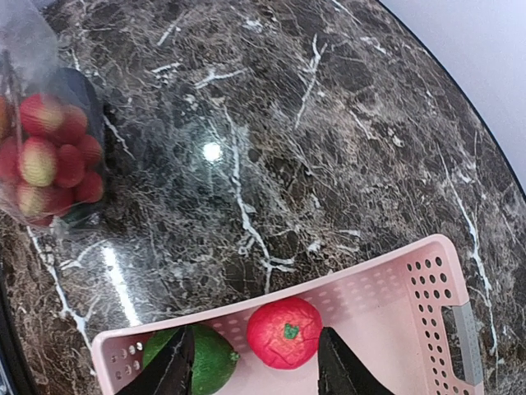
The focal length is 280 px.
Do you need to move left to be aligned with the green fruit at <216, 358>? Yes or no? Yes
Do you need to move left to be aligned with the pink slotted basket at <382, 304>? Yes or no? No
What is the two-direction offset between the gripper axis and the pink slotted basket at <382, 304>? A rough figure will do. Right: 13 cm, then down: 12 cm
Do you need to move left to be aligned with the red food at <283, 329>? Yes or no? No
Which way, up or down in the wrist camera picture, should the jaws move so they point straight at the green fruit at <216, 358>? Down
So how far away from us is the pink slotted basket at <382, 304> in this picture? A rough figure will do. Roughly 25 cm
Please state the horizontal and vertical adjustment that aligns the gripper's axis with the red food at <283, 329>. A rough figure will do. Right: 2 cm, then down: 8 cm
